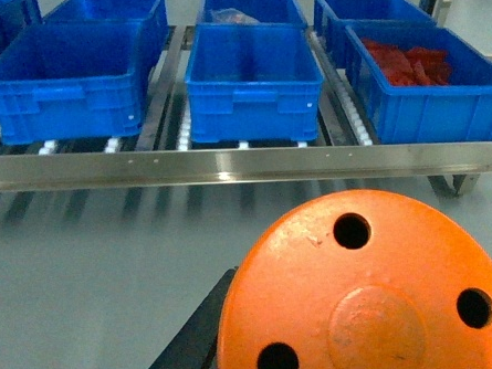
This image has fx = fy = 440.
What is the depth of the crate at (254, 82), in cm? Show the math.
Actual size ≈ 30.8 cm
Edge pixels: (187, 84), (321, 82)
Size in the image = sqrt((321 - 187)^2 + (84 - 82)^2) = 134 px
Distance from the camera = focal length * actual size / size in the image = 440 * 30.8 / 134 = 101.1 cm
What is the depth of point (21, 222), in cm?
131.0
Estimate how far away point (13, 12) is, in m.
1.490
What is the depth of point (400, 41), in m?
1.478
